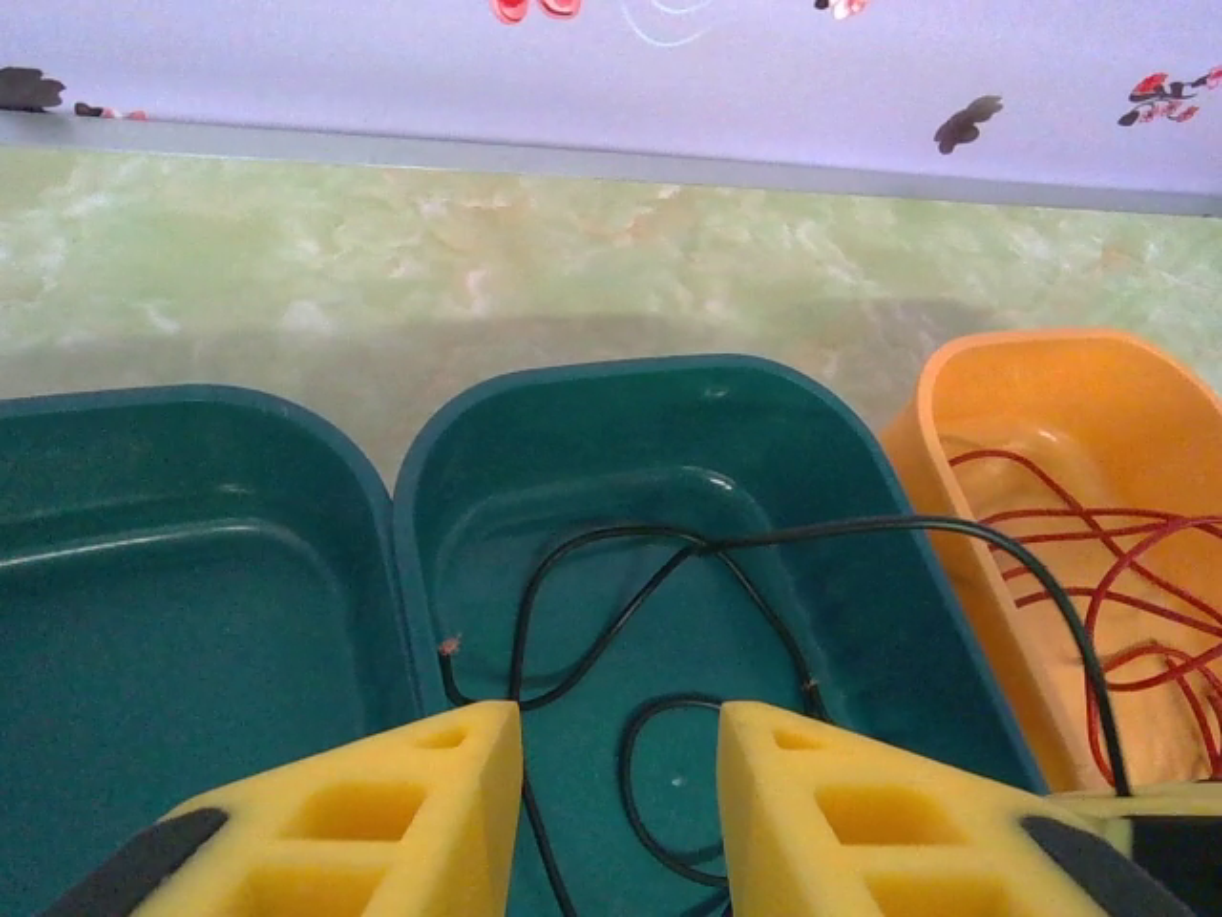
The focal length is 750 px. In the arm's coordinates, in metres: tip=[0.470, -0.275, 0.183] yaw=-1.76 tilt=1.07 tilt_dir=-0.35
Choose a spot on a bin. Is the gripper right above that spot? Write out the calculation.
Bin: pixel (839, 478)
Where the gripper would land: (473, 811)
Offset right in the picture ≈ 0.112 m
Offset up in the picture ≈ 0.109 m
Picture right, in the arm's axes = (cos(yaw), sin(yaw)) = (cos(-1.76), sin(-1.76)) = (-0.188, -0.982)
Picture up, in the arm's axes = (-sin(yaw), cos(yaw)) = (0.982, -0.188)
Move = offset right × picture right + offset up × picture up = 0.112 × (-0.188, -0.982) + 0.109 × (0.982, -0.188) = (0.086, -0.130) m
Goal = tip + move = (0.470, -0.275) + (0.086, -0.130) = (0.556, -0.405) m
Length of the move = √(0.086² + (-0.130)²) = 0.156 m
Lined up (within 0.02 m)? 0.156 ≥ 0.02, so no
